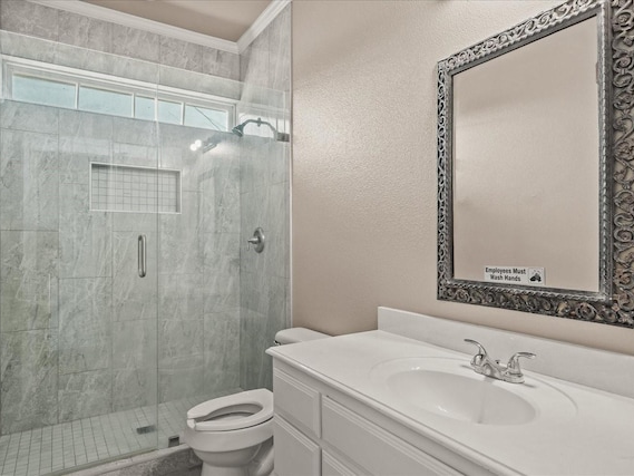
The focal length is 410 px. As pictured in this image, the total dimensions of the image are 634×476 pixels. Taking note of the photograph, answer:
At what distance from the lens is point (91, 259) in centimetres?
224

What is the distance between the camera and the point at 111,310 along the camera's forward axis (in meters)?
2.25

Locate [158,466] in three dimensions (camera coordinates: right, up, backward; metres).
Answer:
(-0.80, -1.16, -2.10)

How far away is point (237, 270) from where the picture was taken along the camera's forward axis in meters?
2.52

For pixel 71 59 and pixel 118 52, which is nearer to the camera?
pixel 71 59

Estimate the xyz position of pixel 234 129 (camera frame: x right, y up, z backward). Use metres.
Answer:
(-0.50, 0.66, -2.51)

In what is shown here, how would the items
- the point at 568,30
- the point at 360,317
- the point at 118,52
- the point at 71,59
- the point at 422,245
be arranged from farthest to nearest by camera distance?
the point at 118,52, the point at 71,59, the point at 360,317, the point at 422,245, the point at 568,30

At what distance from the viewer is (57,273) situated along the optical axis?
7.15 ft

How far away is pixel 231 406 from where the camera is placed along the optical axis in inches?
79.9

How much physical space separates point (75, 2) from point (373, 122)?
87.6 inches

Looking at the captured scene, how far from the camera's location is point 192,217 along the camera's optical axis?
239 centimetres

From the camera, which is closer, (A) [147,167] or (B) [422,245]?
(B) [422,245]

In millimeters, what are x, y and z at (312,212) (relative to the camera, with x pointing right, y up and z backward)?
(-23, 138, -2187)

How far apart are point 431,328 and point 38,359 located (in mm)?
2021

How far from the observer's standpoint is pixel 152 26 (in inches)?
113

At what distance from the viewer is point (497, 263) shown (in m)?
1.20

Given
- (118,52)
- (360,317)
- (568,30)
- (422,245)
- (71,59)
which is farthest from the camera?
(118,52)

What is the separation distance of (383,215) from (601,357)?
0.90m

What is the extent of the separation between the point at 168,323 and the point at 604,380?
2.07m

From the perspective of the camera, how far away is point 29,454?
2.00 metres

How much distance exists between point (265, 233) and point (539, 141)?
1684 millimetres

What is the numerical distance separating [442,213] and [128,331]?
181cm

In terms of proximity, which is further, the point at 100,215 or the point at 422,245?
the point at 100,215
